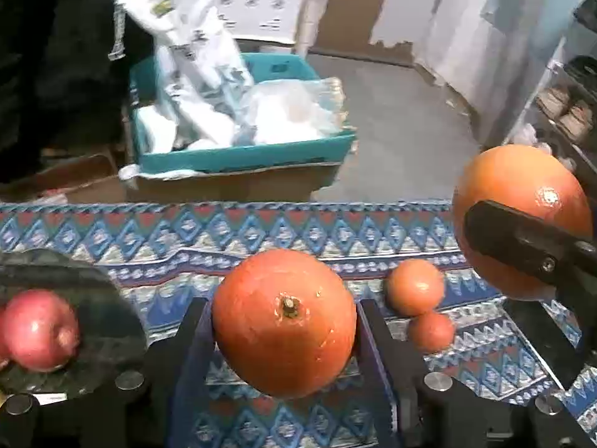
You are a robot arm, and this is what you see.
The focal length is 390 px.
Jaw opening for the larger orange at (281, 309)? Use a full sentence. -> The breadth of the larger orange at (281, 309) is about 41 mm.
Estimate how far the smaller orange at (413, 284) lies from the dark plate at (114, 343) in the physical scene. Use a full sentence. -> The distance from the dark plate at (114, 343) to the smaller orange at (413, 284) is 304 mm.
